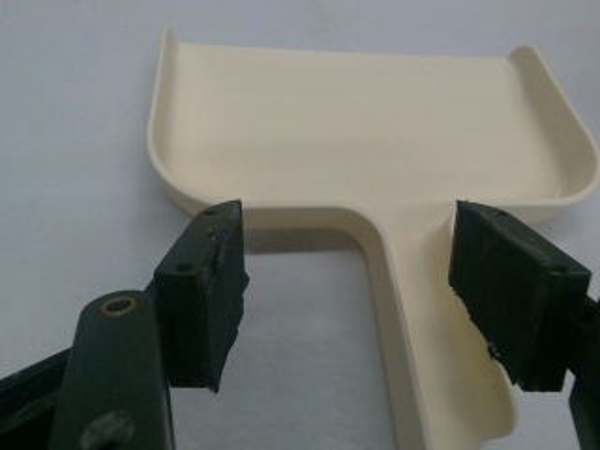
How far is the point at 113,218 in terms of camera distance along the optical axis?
14.4cm

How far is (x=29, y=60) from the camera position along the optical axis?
180 millimetres

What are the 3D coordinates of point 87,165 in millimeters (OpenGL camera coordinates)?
(-80, 22, -154)

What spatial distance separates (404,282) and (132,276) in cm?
9.2

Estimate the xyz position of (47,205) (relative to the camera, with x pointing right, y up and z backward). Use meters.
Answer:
(-0.089, 0.007, -0.144)

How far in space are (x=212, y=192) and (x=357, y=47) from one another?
0.379ft

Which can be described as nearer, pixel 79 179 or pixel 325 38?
pixel 79 179

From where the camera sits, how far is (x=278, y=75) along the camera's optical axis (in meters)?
0.191

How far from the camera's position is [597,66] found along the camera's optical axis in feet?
0.742

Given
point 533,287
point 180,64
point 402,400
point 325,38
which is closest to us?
point 533,287

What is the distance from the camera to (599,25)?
0.250m

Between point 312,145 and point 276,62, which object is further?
point 276,62

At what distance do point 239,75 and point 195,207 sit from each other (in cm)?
8.4

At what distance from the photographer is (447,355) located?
0.130 meters

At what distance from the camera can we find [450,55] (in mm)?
215

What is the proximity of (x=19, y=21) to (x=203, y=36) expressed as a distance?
85 millimetres

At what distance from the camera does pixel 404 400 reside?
11.8 centimetres

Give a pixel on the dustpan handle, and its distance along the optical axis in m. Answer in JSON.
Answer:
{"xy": [420, 319], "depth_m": 0.136}
